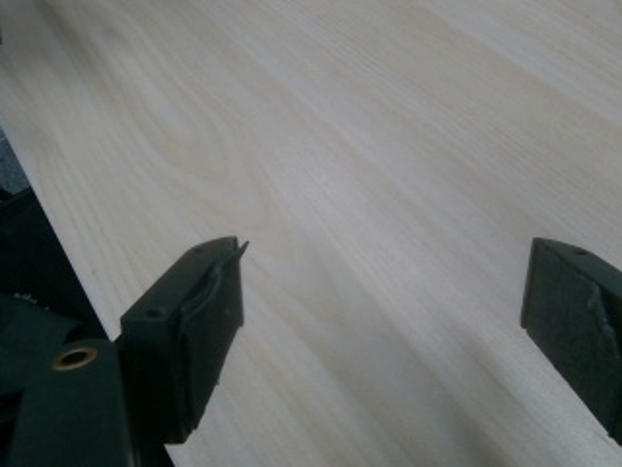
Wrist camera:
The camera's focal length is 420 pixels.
Relative to the camera, the spot at pixel (226,392) sits at a depth of 13.1 cm.
Relative to the camera, the spot at pixel (455,351) sits at a depth of 12.5 cm.
Relative to the camera, the spot at pixel (401,442) sits at a depth of 11.6 cm.
Relative to the camera, the spot at pixel (514,189) sits at a depth of 14.7 cm.
Relative to the camera, the spot at pixel (148,127) sits at a depth of 18.9 cm.
Relative to the camera, the spot at pixel (488,203) sits at a depth of 14.6 cm.
The real-world distance between the spot at pixel (514,189) and the spot at pixel (401,442) is approximately 9.4 cm.
